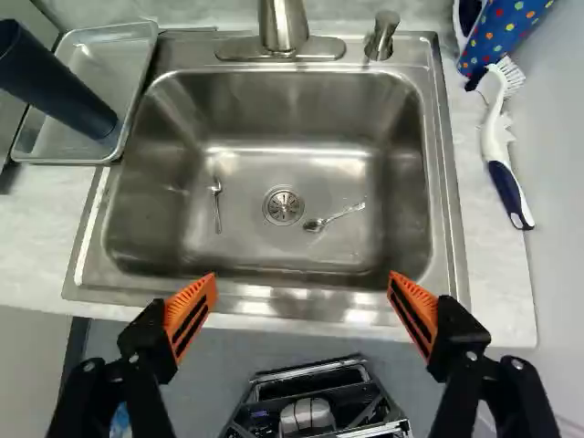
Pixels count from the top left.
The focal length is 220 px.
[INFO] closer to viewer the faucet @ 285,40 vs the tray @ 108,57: The faucet
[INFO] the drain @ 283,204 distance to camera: 59.6 cm
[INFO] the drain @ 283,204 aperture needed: 10.5 cm
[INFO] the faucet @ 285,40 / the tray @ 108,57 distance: 50.1 cm
